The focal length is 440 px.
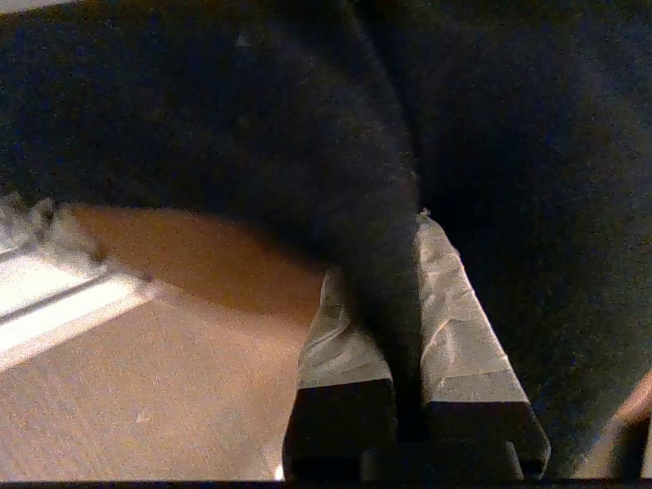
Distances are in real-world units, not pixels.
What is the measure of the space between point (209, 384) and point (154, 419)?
0.067 meters

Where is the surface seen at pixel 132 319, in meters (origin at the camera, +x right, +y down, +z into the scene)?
(-0.196, 0.076, 0.454)

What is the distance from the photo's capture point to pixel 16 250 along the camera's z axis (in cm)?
34.0

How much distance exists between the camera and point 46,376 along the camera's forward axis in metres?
0.394

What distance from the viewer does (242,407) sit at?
1.695 feet

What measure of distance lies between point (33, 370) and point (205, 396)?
16.7 centimetres

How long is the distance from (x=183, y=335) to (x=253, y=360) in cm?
9.6

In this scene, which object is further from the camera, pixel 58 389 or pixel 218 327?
pixel 218 327

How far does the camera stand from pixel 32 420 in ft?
1.254

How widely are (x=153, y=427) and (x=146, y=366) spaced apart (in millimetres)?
61

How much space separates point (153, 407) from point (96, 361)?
7.4 centimetres

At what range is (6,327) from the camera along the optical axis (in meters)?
0.382

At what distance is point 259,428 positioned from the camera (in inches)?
20.72

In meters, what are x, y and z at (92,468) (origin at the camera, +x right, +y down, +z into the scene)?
(-0.212, 0.204, 0.404)

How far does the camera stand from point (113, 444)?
419mm

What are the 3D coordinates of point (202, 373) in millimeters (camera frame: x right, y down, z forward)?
(-137, 143, 492)

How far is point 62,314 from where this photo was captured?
41.2 centimetres

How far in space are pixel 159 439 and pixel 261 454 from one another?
5.04 inches

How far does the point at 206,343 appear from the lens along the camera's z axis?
1.648 feet
